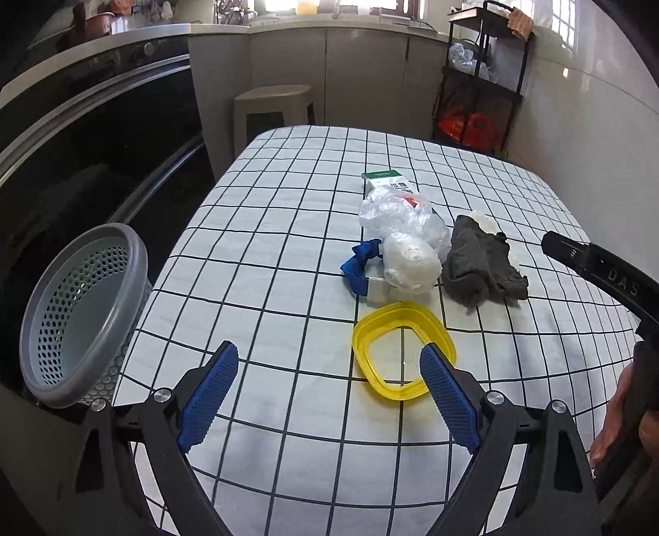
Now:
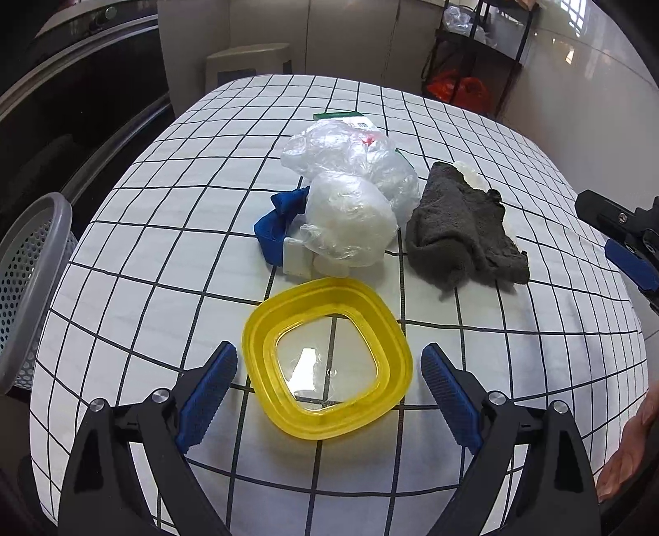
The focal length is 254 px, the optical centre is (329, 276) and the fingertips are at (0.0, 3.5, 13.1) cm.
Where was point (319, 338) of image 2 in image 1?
[394, 342]
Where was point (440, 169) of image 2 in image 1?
[463, 221]
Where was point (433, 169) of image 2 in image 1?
[458, 221]
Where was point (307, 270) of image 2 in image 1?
[384, 298]
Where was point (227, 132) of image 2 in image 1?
[289, 184]
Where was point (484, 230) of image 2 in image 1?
[494, 263]
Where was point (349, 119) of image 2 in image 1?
[390, 179]
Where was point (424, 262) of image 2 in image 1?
[456, 289]
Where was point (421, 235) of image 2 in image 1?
[453, 272]
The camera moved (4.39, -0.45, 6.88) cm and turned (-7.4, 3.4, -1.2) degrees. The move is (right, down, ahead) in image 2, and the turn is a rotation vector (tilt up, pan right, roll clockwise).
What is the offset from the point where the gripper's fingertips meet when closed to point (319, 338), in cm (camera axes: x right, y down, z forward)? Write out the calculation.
Same point in image 1: (394, 342)
Lens distortion: too large to triangulate
Depth by eye ~ 12.8 cm
Right of the camera = (x - centre x) * depth / focal length = (319 - 329) * 12.8 / 254 = -0.5 cm
Down from the camera = (y - centre y) * depth / focal length = (338 - 276) * 12.8 / 254 = 3.1 cm
Offset = (right, down, depth) - fingertips = (-0.5, 3.1, 12.8) - (0.0, 3.5, 13.1) = (-0.5, -0.4, -0.3) cm
Between the fingers? yes
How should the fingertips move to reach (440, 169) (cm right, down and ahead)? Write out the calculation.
Same point in image 1: (463, 221)
Lens distortion: too large to triangulate
Depth by eye ~ 16.9 cm
Right of the camera ~ 8.5 cm
Down from the camera ~ -8.2 cm
Offset = (right, down, depth) - fingertips = (8.5, -8.2, 16.9) - (0.0, 3.5, 13.1) = (8.5, -11.7, 3.8) cm
Between the fingers? no
